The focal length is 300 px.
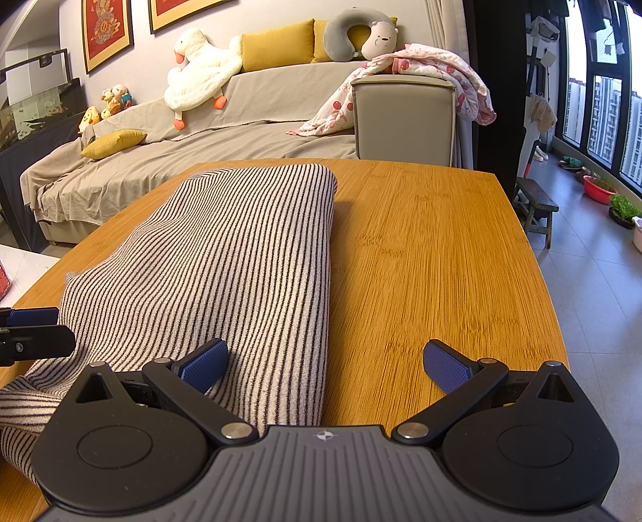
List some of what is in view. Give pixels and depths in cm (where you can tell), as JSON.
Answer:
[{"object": "plush goose", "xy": [200, 76], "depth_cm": 119.8}, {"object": "small wooden stool", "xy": [535, 204], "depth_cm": 102.0}, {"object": "pink blanket", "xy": [431, 62], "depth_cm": 60.2}, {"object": "grey sofa", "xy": [248, 120]}]

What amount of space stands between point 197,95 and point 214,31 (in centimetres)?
48.8

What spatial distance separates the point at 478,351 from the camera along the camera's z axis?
0.493ft

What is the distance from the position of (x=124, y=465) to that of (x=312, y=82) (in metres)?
1.387

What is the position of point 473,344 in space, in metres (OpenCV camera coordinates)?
(0.085, 0.041, 0.155)

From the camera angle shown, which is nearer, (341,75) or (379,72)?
(379,72)

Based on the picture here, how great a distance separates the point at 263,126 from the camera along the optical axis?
1.108m

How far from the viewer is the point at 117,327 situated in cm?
14.4

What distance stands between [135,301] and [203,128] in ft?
4.920

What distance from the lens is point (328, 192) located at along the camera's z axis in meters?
0.246

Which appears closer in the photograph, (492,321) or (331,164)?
(492,321)

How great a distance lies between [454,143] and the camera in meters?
0.600

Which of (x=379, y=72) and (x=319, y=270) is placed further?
(x=379, y=72)

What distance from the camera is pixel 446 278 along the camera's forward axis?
20.3 cm

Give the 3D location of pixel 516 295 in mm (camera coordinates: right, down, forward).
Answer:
(135, 16, 182)

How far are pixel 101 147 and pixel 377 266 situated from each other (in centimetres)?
185.7

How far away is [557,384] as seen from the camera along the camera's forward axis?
6.8 centimetres

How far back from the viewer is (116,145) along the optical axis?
1262 millimetres
